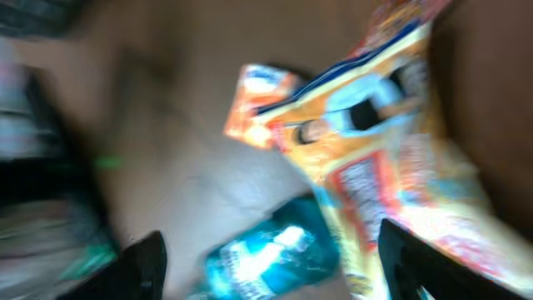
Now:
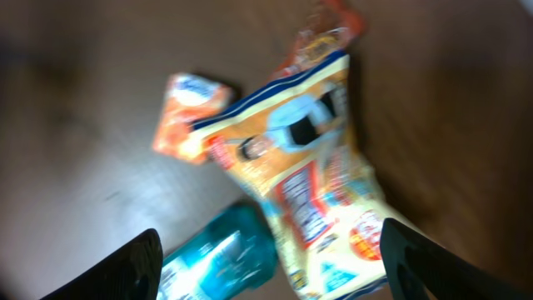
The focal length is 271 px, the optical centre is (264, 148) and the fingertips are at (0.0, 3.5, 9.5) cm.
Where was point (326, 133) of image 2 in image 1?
[395, 117]
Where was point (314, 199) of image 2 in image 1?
[382, 195]
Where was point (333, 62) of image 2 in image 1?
[408, 33]
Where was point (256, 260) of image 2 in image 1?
[317, 256]
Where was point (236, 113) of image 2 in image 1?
[297, 98]
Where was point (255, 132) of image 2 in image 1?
[312, 117]
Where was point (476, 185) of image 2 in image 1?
out of view
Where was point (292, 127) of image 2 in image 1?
[352, 110]
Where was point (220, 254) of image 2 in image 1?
[281, 245]
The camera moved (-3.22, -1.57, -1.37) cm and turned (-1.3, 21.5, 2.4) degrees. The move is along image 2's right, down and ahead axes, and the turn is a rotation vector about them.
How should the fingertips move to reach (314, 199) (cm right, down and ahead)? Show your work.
In image 1: (382, 195)
Lens distortion: small
Without the rotation = (382, 195) rotated by (1.3, -21.5, -2.4) degrees = (275, 182)
Disparity in x = 275 - 314 = -39 px
Pixels from centre = 275 - 264 = 11 px
Depth = (focal length * move right - pixels from centre * move ahead) / disparity = (271 * (-3.22) - 11 * (-1.37)) / (-39) = (-872.62 - (-15.07)) / (-39) = -857.55 / (-39) = 22.0 cm
Right of the camera = (x - centre x) * depth / focal length = (314 - 264) * 22.0 / 271 = 4.1 cm
Down from the camera = (y - centre y) * depth / focal length = (199 - 148) * 22.0 / 271 = 4.1 cm
From the fingertips = (right, down, depth) - fingertips = (4.1, 4.1, 22.0) - (0.0, 3.5, 9.5) = (4.1, 0.6, 12.5) cm
Between the fingers? no
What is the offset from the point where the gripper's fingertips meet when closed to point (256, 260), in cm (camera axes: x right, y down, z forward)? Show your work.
In image 1: (317, 256)
Lens distortion: small
Without the rotation = (317, 256) rotated by (1.3, -21.5, -2.4) degrees = (218, 248)
Disparity in x = 218 - 256 = -38 px
Pixels from centre = 218 - 264 = -46 px
Depth = (focal length * move right - pixels from centre * move ahead) / disparity = (271 * (-3.22) - (-46) * (-1.37)) / (-38) = (-872.62 - 63.02) / (-38) = -935.64 / (-38) = 24.6 cm
Right of the camera = (x - centre x) * depth / focal length = (256 - 264) * 24.6 / 271 = -0.7 cm
Down from the camera = (y - centre y) * depth / focal length = (260 - 148) * 24.6 / 271 = 10.2 cm
From the fingertips = (right, down, depth) - fingertips = (-0.7, 10.2, 24.6) - (0.0, 3.5, 9.5) = (-0.7, 6.7, 15.1) cm
Between the fingers? no
